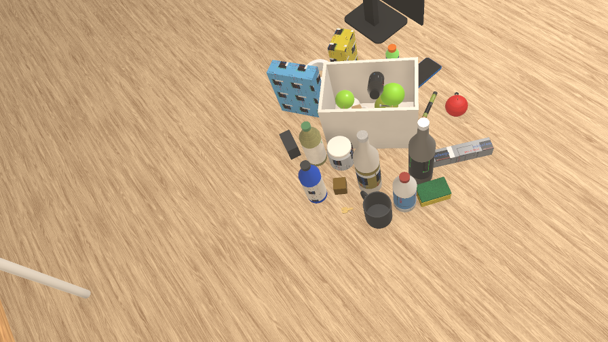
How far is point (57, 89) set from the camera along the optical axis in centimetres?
196.9

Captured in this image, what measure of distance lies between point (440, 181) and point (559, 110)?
47.6 centimetres

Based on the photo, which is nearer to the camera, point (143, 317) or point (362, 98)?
point (143, 317)

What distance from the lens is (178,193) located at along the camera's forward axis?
1574 mm

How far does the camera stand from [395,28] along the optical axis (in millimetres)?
1718

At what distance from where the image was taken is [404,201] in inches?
50.93

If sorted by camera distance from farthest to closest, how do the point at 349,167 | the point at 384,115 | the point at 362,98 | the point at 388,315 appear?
1. the point at 362,98
2. the point at 349,167
3. the point at 384,115
4. the point at 388,315

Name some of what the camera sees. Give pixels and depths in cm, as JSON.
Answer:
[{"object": "bottle", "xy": [312, 144], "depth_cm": 138.7}, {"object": "block", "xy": [290, 144], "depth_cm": 150.4}]

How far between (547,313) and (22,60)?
7.900ft

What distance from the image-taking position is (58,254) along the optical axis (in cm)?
155.5

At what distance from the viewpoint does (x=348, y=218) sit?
1.397 metres

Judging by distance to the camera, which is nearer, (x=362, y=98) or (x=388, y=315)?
(x=388, y=315)

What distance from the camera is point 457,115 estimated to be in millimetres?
1459

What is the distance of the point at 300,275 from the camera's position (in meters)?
1.341

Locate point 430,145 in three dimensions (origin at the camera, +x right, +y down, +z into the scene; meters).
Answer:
(0.354, -0.071, 1.223)

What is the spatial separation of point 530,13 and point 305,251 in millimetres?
1215

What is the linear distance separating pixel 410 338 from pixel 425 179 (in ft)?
1.558

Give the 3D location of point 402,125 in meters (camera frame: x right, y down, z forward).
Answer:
(0.306, -0.140, 1.356)
